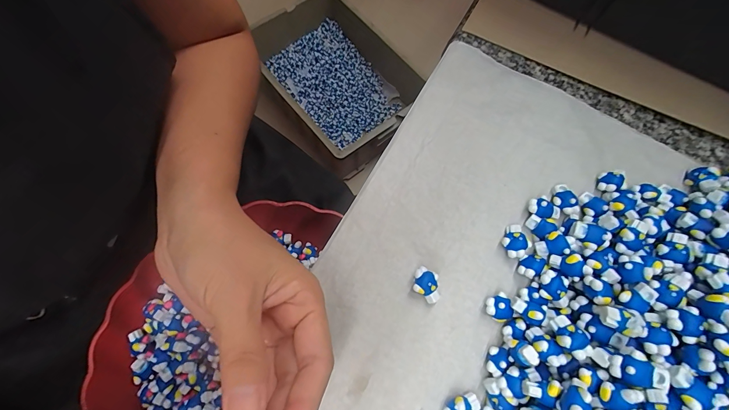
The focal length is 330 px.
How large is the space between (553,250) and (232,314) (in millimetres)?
185

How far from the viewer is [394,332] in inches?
7.89

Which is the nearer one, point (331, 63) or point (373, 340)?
point (373, 340)

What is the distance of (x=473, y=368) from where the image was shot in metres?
0.195

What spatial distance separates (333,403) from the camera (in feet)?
0.614

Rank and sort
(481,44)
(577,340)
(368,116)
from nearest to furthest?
(577,340) < (481,44) < (368,116)

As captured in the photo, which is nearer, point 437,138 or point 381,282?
point 381,282

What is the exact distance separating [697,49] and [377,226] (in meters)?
0.303

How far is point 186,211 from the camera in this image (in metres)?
0.163

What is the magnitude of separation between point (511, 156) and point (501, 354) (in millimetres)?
133

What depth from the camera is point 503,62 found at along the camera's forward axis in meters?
0.264

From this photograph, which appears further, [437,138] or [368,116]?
[368,116]

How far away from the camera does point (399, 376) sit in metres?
0.193

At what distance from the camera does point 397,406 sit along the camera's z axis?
0.188m

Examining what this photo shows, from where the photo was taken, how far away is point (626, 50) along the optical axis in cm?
26.0

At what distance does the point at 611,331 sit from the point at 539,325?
0.109 feet

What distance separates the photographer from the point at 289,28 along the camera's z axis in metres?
1.131

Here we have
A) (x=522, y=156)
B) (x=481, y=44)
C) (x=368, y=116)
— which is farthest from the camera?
(x=368, y=116)

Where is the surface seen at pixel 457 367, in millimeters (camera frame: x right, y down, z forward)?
(55, 96, 195)

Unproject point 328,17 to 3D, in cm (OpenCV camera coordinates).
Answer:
(-12.1, -63.5, 111.1)

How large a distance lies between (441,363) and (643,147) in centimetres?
20.9

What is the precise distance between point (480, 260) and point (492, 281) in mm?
15

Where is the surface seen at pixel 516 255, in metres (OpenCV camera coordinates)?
(0.097, 0.033, 0.210)
